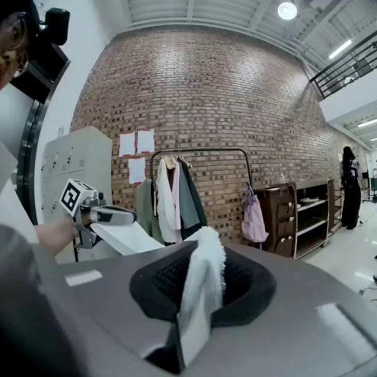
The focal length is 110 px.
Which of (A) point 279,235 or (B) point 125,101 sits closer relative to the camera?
(A) point 279,235

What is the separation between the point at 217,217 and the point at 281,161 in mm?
1290

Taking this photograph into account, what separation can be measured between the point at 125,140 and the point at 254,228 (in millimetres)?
1826

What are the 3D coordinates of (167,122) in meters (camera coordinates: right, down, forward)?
(-0.294, -0.844, 1.367)

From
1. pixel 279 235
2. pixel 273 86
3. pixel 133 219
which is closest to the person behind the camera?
pixel 133 219

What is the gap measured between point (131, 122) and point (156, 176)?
88.0 cm

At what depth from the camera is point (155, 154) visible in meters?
1.151

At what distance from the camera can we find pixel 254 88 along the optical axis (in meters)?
1.363

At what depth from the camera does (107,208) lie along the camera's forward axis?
0.289m

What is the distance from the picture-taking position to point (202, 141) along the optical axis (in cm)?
137.0

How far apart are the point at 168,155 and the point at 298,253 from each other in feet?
6.626

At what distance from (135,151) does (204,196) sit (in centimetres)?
101.2

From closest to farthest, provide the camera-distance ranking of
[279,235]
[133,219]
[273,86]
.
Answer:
[133,219] → [279,235] → [273,86]

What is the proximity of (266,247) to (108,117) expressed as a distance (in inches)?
105.30

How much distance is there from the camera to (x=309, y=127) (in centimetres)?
136.5

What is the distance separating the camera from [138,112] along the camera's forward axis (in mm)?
1364

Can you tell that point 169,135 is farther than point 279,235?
Yes

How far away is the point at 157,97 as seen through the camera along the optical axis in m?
1.364

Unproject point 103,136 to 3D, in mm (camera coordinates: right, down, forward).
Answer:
(-1018, -592, 1175)

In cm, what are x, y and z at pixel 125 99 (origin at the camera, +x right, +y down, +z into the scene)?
(-97.3, -127.5, 136.3)

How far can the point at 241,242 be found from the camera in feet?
4.533

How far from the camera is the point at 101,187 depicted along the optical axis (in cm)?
114.6

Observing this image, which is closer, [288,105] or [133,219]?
[133,219]
